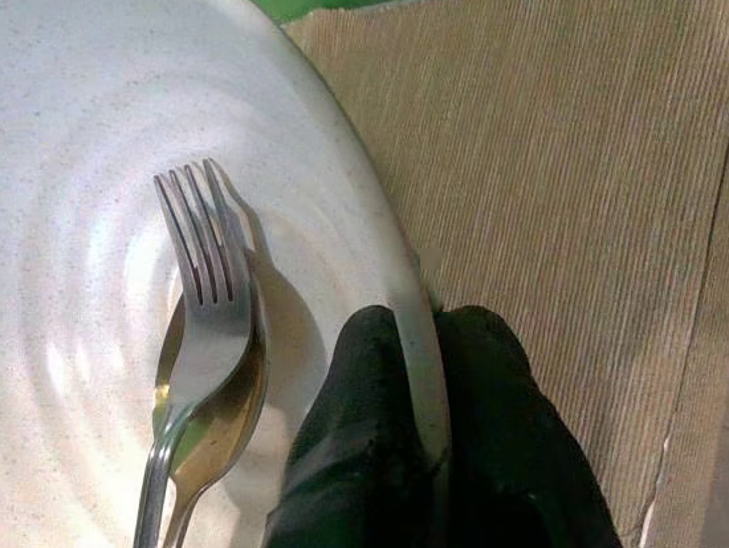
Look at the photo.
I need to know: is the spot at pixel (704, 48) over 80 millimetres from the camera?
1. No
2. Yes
2
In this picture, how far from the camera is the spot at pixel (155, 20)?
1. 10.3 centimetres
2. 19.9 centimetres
1
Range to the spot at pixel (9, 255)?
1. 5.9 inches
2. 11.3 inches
1
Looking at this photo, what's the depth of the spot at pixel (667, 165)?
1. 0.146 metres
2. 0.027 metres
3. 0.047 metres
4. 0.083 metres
1
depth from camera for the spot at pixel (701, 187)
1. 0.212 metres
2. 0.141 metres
2
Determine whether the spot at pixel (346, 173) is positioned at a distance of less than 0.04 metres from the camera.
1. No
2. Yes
1
